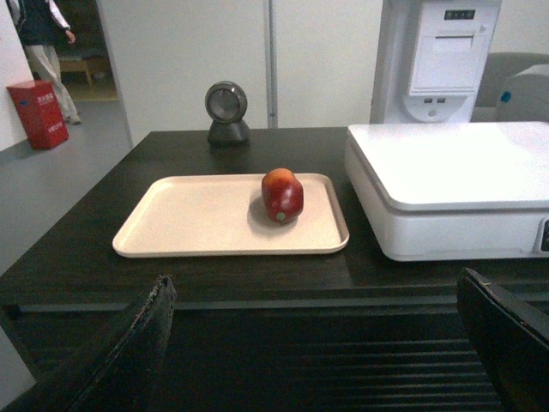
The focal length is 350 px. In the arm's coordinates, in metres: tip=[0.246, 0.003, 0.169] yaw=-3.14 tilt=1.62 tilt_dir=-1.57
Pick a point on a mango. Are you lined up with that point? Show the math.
Mango: at (282, 196)
Going straight down, the gripper lands: below the picture
Offset right in the picture: about -0.008 m
Offset up in the picture: about 0.340 m
Picture right, in the arm's axes = (cos(yaw), sin(yaw)) = (cos(-3.14), sin(-3.14)) = (-1.000, -0.002)
Picture up, in the arm's axes = (-sin(yaw), cos(yaw)) = (0.002, -1.000)
Move = offset right * picture right + offset up * picture up = -0.008 * (-1.000, -0.002) + 0.340 * (0.002, -1.000) = (0.009, -0.340) m
Goal = tip + move = (0.246, 0.003) + (0.009, -0.340) = (0.255, -0.337) m
Distance to move = sqrt(0.009^2 + (-0.340)^2) = 0.340 m
Lined up (within 0.02 m)? 0.340 >= 0.02, so no
